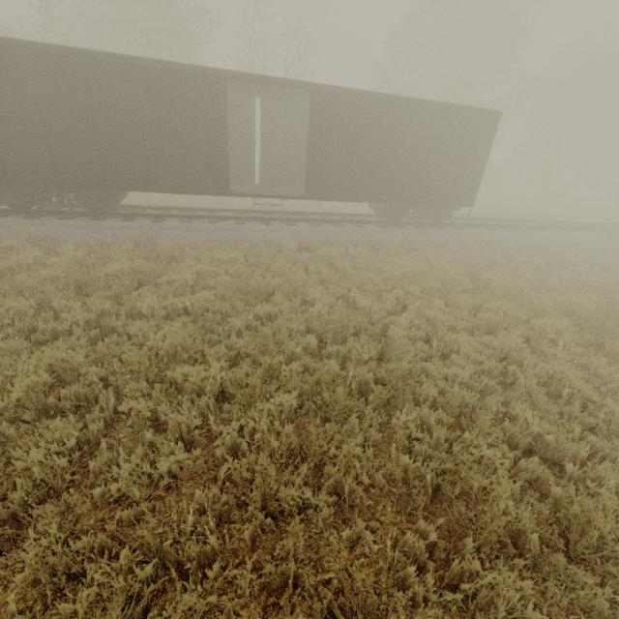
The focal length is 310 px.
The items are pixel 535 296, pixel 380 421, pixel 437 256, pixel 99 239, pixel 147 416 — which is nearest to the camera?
pixel 147 416

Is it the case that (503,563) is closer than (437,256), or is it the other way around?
(503,563)

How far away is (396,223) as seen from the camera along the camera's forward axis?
14.5 meters

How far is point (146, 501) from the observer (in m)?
3.35

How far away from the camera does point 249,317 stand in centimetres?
647

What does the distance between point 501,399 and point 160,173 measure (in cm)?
1146

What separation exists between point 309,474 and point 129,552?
6.40ft

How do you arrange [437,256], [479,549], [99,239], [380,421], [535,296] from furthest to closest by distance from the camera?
1. [437,256]
2. [99,239]
3. [535,296]
4. [380,421]
5. [479,549]

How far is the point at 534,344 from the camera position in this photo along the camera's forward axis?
6.61 m

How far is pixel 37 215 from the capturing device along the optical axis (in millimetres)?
10820

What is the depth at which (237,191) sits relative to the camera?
37.6 ft

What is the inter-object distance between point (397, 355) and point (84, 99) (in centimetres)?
1132

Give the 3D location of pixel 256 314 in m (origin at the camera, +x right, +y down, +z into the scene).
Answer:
(-1.15, 0.12, 6.75)

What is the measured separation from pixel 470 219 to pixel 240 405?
57.6 ft

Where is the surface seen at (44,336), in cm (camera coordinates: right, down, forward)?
(-480, 48, 560)

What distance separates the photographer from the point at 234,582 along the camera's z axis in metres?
2.82

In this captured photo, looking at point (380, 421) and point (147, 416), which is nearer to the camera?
point (147, 416)

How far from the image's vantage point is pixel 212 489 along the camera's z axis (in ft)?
10.4

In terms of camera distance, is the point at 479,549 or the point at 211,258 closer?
the point at 479,549

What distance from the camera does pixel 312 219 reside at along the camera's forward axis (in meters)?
13.4

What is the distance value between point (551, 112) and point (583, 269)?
27891 millimetres

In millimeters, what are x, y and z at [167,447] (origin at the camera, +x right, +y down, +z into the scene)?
(-1686, 1639, 3682)
